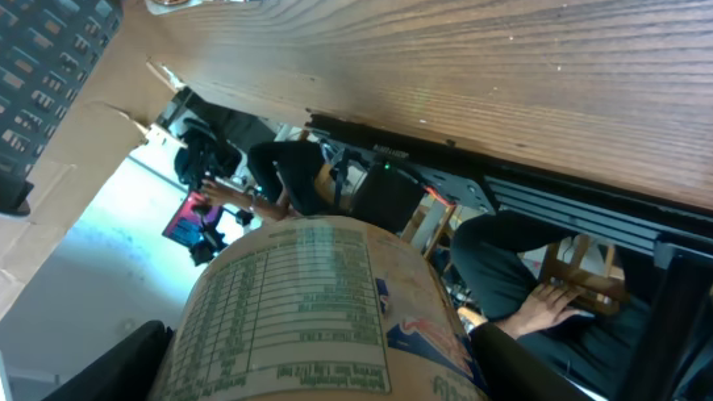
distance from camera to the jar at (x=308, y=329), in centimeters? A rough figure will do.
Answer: about 7 centimeters
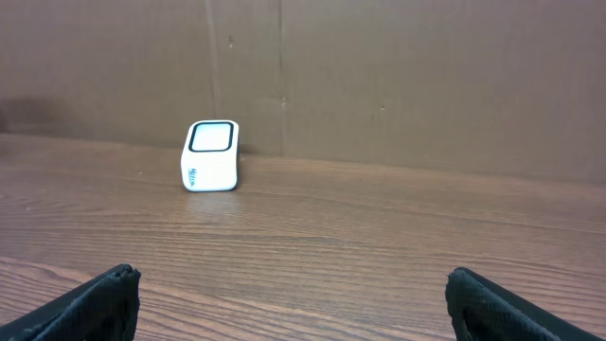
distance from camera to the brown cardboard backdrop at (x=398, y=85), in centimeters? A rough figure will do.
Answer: about 55 centimeters
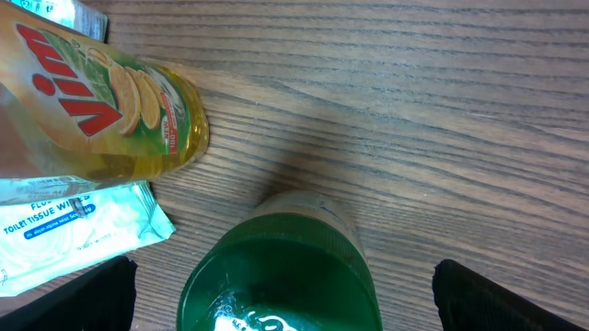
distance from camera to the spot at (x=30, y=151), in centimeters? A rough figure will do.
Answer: about 7 centimeters
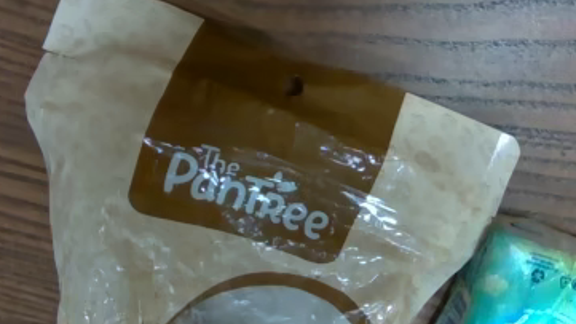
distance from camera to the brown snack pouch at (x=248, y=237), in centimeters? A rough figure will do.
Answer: about 17 centimeters
